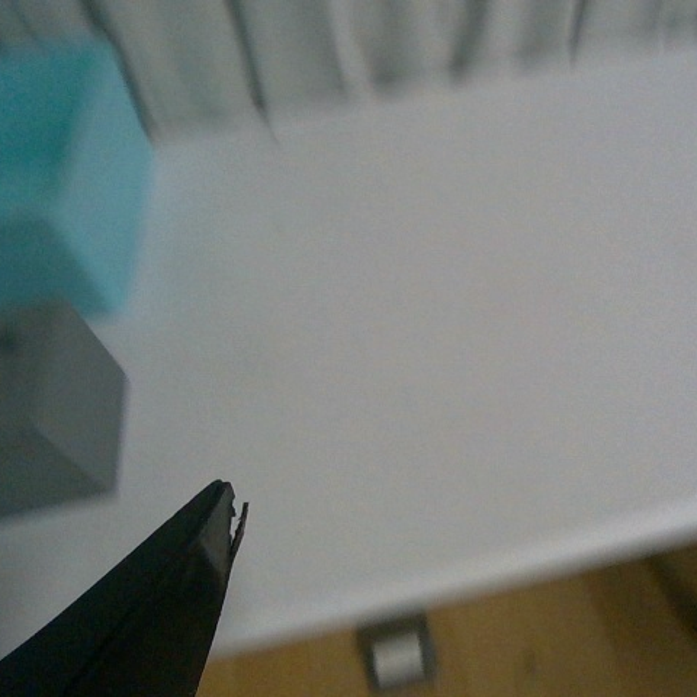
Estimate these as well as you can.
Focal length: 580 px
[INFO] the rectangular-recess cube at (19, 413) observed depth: 10.9 inches.
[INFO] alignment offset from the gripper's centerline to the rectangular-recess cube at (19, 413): 7.5 inches to the left, 3.6 inches down.
